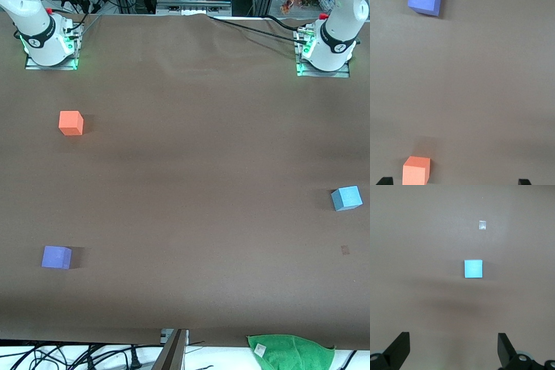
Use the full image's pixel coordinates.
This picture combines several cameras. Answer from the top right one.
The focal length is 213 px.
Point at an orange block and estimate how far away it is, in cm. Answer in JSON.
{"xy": [416, 173], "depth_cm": 56.3}
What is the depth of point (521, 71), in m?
0.56
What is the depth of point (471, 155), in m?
0.61
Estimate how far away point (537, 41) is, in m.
0.54
